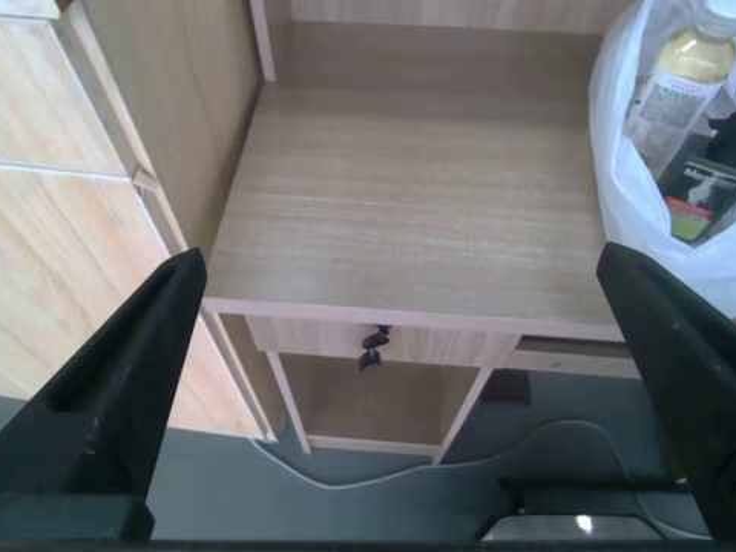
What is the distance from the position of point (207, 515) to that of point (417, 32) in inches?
38.40

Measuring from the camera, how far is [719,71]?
47.2 cm

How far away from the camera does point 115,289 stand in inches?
22.31

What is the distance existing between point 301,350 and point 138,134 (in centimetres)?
30.1

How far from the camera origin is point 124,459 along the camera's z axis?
0.09 metres

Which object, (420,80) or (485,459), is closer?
(420,80)

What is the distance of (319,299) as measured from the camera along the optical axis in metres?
0.48

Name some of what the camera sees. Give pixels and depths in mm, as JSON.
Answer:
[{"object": "bag", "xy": [721, 262], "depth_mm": 409}, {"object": "drawer handle", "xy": [373, 351], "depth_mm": 523}]

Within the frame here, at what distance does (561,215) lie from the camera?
55.0 centimetres

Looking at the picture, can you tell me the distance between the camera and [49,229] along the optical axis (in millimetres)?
484

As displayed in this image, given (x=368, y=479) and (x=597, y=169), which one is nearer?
(x=597, y=169)

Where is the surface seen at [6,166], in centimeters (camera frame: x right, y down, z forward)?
(-30.6, -9.3, 41.8)

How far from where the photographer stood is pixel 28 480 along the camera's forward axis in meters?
0.07

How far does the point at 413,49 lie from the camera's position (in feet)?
2.33

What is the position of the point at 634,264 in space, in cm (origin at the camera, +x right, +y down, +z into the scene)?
(6.2, -0.2, 12.0)

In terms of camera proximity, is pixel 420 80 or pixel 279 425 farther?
pixel 279 425

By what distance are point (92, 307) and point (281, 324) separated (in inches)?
10.08

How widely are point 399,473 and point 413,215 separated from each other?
0.73 m
